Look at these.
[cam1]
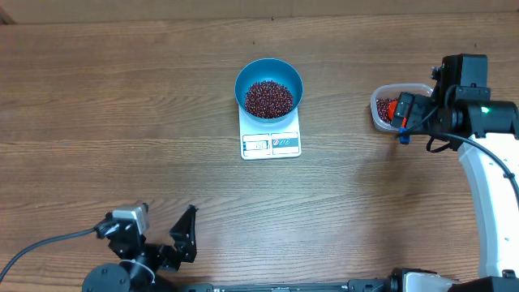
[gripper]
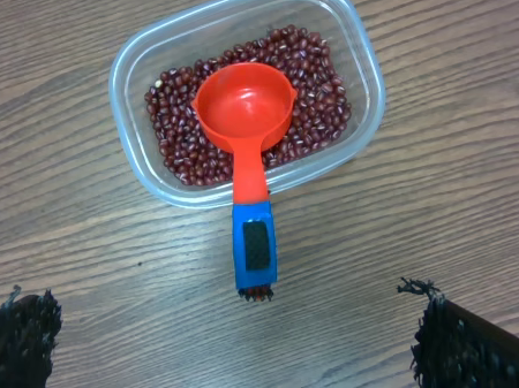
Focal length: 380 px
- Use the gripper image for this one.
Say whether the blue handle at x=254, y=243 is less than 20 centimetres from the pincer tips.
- yes
